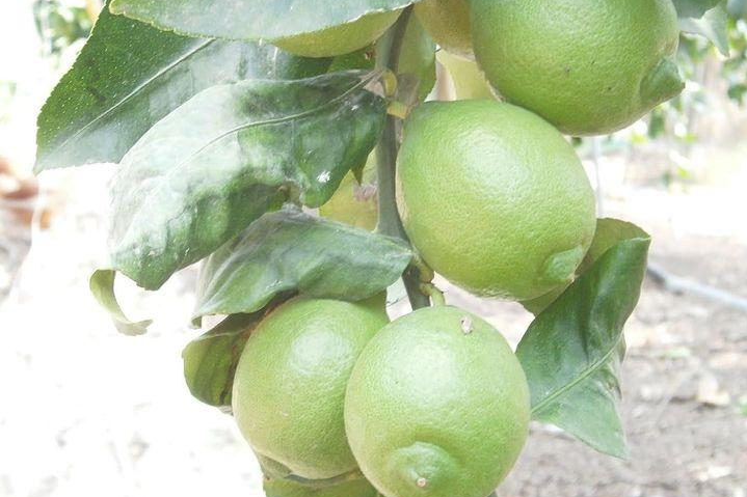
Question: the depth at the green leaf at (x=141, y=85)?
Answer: 51.4cm

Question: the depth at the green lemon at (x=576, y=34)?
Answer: 46.0cm

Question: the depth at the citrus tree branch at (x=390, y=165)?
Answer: 50.4cm

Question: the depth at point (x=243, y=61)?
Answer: 51.5cm

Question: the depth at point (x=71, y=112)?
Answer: 50.7cm

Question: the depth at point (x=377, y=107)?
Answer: 48.5cm

